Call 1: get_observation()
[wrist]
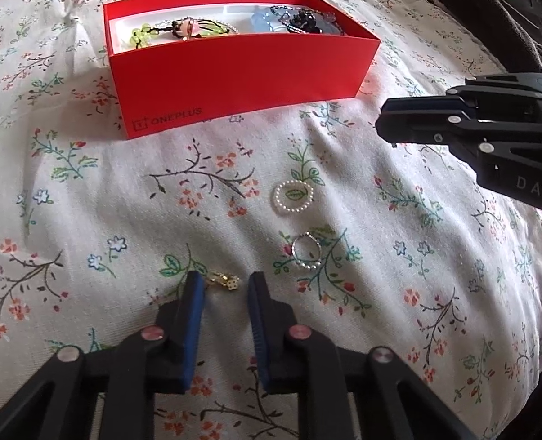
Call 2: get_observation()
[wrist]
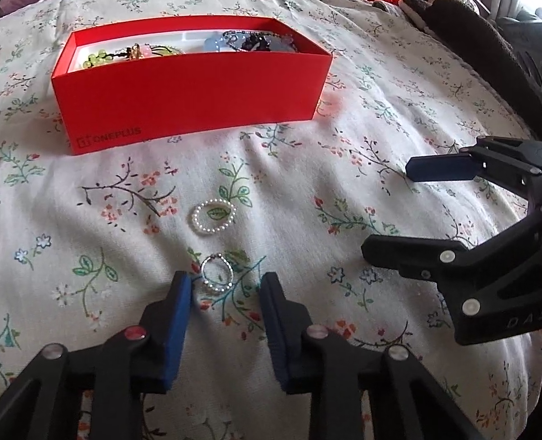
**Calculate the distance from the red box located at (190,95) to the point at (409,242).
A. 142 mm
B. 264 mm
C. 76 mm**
A

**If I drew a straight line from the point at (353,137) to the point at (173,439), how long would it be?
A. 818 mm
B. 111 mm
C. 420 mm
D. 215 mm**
D

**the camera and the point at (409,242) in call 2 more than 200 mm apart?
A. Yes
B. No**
B

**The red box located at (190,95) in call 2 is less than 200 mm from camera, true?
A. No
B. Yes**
B

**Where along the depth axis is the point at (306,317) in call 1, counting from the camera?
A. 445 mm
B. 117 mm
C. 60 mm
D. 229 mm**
B

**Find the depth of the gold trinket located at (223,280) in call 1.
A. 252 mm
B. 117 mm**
B

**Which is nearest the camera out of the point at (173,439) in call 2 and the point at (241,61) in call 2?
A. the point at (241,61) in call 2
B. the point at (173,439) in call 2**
B

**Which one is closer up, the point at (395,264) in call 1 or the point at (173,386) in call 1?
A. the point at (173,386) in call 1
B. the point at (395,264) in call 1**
A

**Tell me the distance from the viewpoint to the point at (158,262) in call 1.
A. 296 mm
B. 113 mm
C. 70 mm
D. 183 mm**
B

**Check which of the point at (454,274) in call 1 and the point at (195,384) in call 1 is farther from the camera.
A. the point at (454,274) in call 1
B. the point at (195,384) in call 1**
A

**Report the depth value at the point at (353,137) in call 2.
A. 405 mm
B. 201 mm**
B

